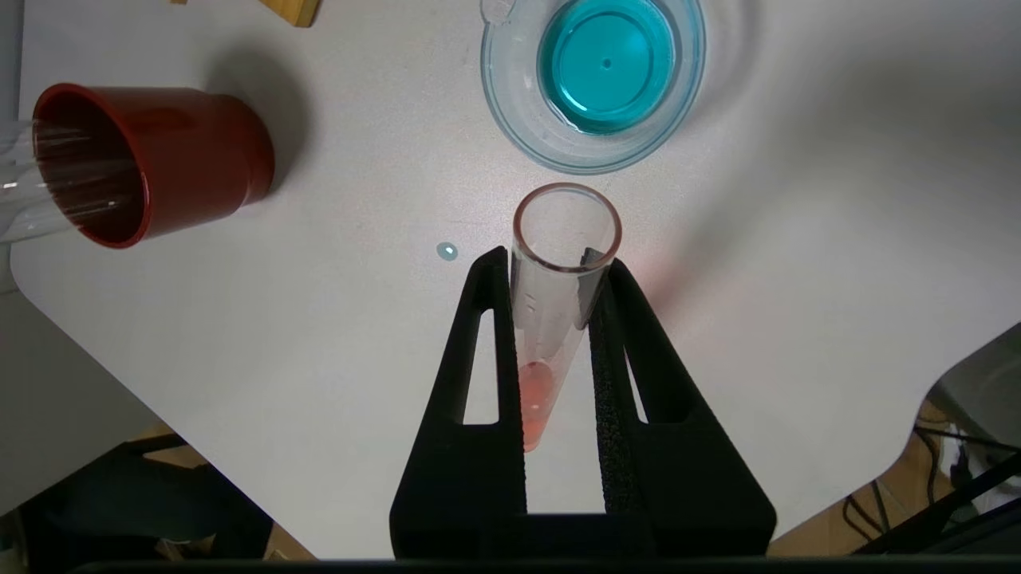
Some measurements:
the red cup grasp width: 7.9 centimetres
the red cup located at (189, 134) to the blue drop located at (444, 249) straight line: 14.8 centimetres
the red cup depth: 26.9 centimetres
